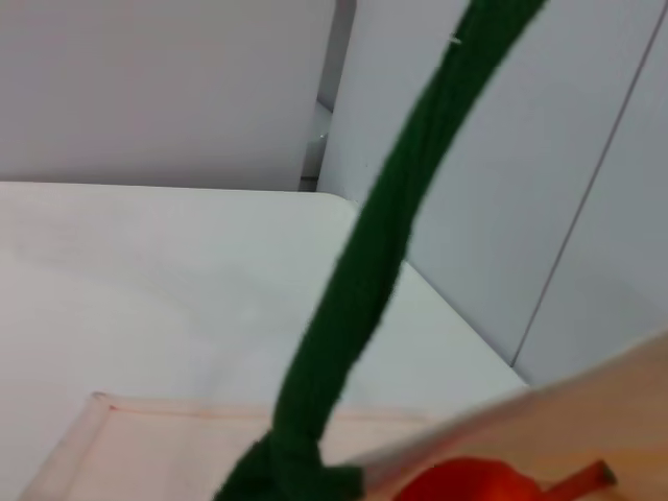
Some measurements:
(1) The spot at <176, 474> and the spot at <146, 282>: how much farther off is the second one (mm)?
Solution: Approximately 153 mm.
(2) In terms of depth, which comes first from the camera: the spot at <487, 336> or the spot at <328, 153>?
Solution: The spot at <487, 336>.
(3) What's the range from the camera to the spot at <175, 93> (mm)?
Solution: Approximately 644 mm.
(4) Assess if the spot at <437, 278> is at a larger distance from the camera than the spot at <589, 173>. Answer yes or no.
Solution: Yes.
